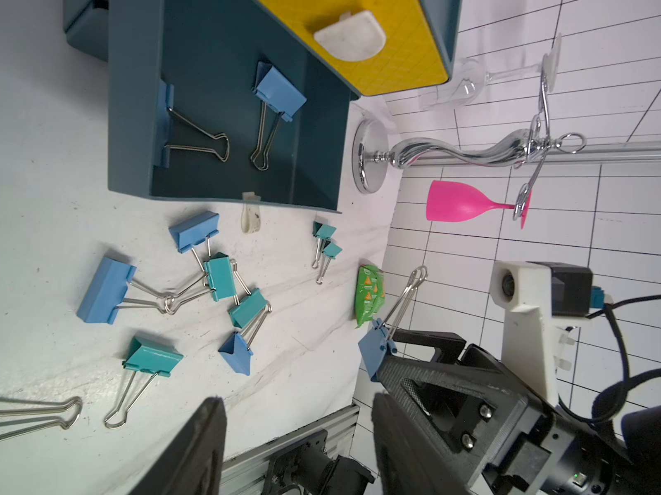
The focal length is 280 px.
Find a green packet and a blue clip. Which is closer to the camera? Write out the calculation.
Green packet: pixel (369, 293), depth ≈ 66.4 cm
Blue clip: pixel (105, 294), depth ≈ 23.5 cm
Comparison: 23.5 < 66.4
Closer to the camera: blue clip
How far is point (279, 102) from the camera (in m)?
0.258
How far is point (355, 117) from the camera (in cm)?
55.1
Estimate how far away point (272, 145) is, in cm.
27.3
